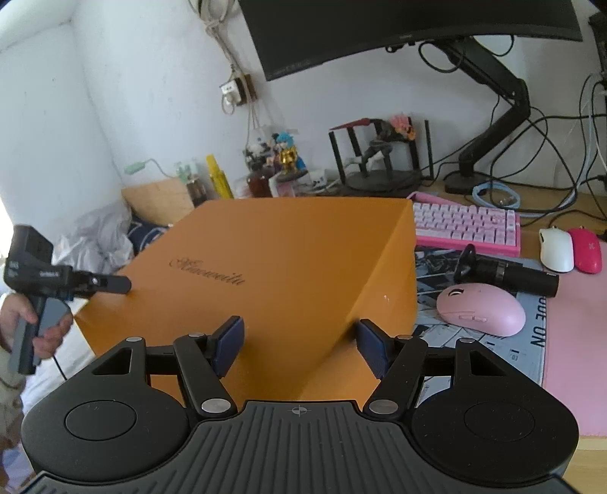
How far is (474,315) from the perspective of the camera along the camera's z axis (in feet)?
0.84

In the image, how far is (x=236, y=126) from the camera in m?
0.96

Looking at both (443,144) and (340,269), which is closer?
(340,269)

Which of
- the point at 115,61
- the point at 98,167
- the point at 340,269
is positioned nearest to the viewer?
the point at 340,269

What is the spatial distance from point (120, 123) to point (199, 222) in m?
1.87

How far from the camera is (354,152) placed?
2.416 ft

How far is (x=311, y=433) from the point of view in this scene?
49 mm

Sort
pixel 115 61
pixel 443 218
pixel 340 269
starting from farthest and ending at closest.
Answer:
pixel 115 61 → pixel 443 218 → pixel 340 269

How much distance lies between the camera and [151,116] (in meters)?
1.26

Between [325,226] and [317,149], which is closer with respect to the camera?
[325,226]

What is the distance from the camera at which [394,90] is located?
1.908ft

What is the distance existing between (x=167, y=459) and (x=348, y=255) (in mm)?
149

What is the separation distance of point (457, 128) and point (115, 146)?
2280 millimetres

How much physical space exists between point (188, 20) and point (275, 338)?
3.929ft

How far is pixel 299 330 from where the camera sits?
13.4 centimetres

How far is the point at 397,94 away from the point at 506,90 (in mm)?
274

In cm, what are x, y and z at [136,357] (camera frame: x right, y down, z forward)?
(-4.9, 3.1, 7.0)

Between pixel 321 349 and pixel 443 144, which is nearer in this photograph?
pixel 321 349

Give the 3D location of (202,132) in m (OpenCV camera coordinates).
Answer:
(-0.417, -0.514, 1.096)

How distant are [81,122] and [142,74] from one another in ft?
3.77

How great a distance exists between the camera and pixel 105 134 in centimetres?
179.0

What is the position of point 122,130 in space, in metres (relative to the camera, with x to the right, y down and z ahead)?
(-1.236, -0.846, 1.565)

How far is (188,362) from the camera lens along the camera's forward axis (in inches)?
2.91
